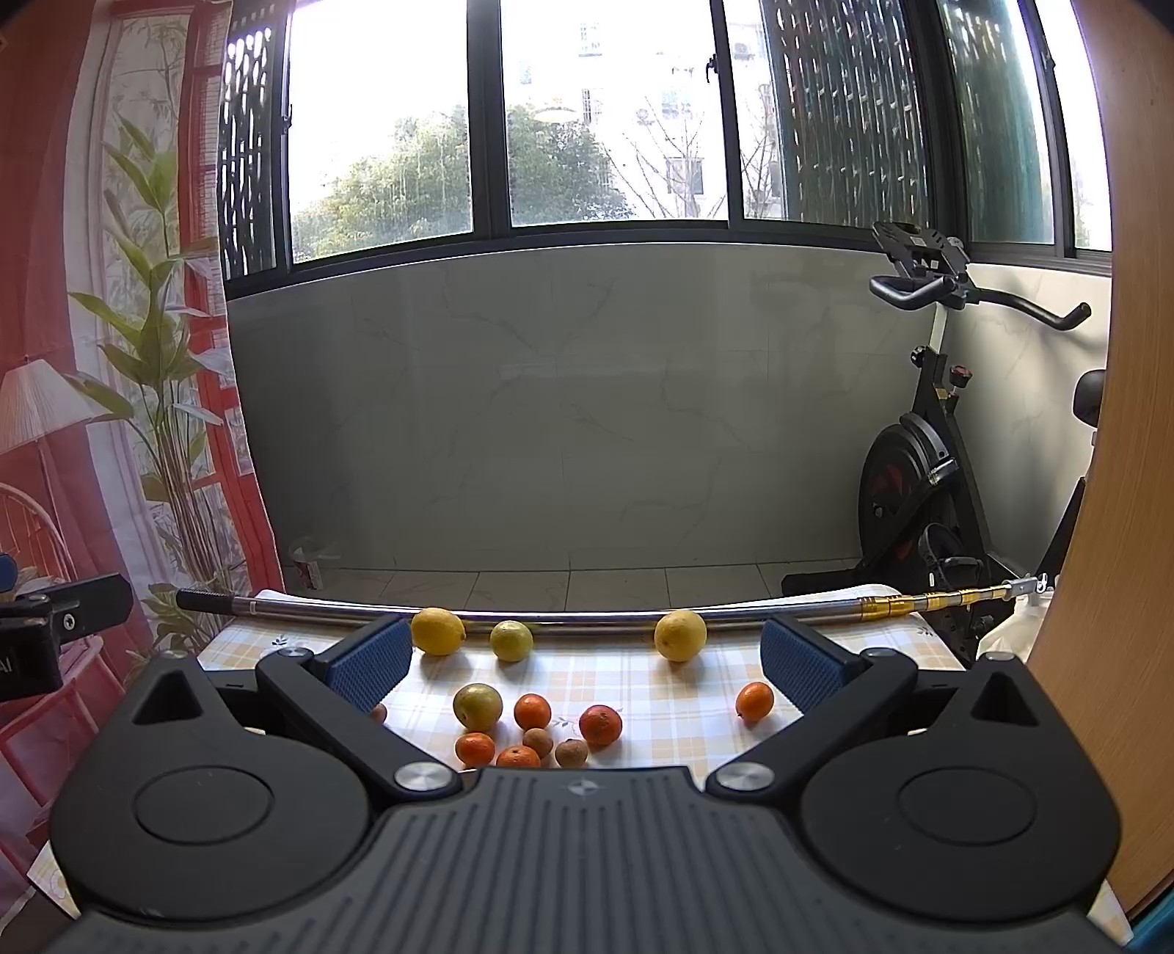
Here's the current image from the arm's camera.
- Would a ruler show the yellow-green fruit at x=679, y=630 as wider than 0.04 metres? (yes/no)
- Yes.
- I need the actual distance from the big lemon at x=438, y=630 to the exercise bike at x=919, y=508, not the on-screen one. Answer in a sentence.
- They're about 1.082 metres apart.
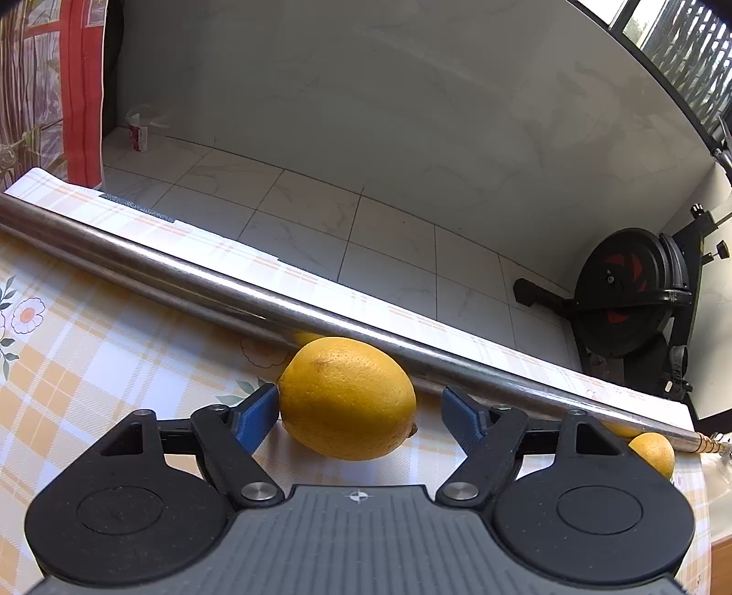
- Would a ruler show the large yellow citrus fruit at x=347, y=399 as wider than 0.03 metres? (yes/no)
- Yes.
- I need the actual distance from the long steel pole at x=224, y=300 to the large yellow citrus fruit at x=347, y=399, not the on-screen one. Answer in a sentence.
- They're about 0.088 metres apart.
